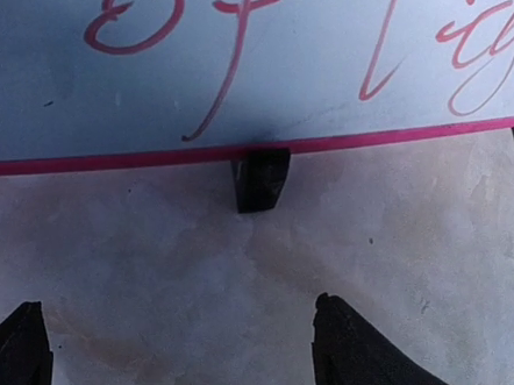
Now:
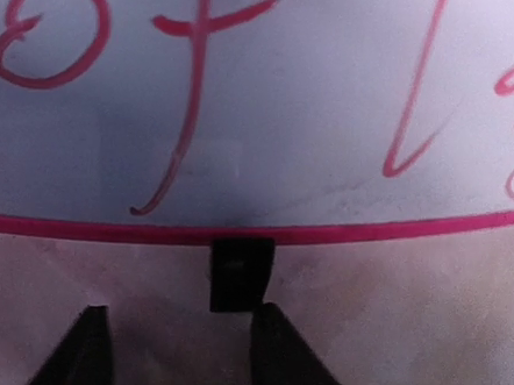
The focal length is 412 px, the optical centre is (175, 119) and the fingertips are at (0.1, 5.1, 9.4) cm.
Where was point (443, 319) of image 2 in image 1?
[404, 196]
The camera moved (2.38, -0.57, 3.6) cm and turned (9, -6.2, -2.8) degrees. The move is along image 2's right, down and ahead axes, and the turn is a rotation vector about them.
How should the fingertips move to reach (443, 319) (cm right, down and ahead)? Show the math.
Match in image 1: (404, 196)
Lens distortion: too large to triangulate
Estimated depth ≈ 9.3 cm
Right of the camera ≈ 7.9 cm
Down from the camera ≈ 5.9 cm
Offset = (right, down, depth) - fingertips = (7.9, 5.9, 9.3) - (0.1, 5.1, 9.4) = (7.8, 0.8, -0.1) cm
Would the fingertips close on that exact spot? no
